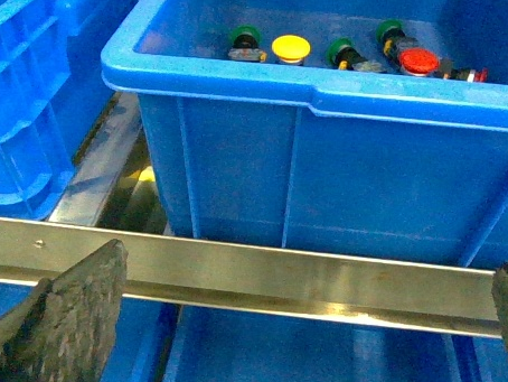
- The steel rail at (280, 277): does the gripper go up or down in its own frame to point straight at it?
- down
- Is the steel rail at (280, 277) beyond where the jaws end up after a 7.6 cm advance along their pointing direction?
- yep
